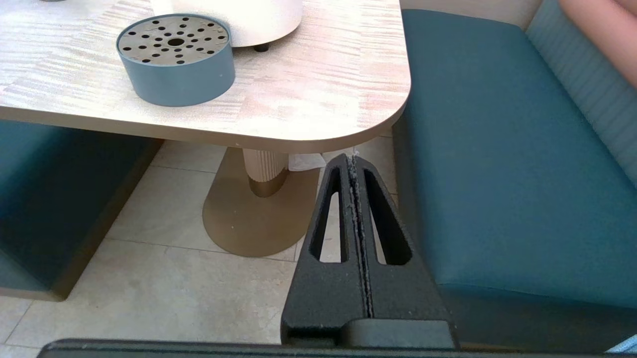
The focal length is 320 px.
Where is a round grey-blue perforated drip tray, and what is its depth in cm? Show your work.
Position in the image: (173, 46)
Opposite edges: (126, 69), (231, 50)
Apparent size = √((231 - 126)² + (69 - 50)²) = 107 px
Real size ≈ 11.3 cm
Distance from the camera = focal length · real size / apparent size = 320 · 11.3 / 107 = 33.8 cm
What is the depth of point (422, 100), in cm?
92.1
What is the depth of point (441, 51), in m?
1.105
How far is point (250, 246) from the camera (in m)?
1.069
